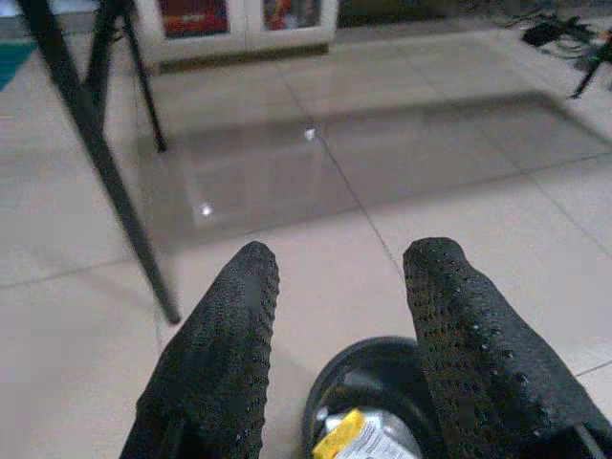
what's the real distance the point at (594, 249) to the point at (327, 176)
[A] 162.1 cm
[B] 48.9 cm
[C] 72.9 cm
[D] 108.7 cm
C
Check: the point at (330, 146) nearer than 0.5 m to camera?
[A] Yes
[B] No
B
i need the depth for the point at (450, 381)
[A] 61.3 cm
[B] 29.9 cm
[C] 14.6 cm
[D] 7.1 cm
D
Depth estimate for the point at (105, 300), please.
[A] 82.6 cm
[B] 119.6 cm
A
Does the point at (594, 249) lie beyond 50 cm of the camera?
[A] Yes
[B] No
A
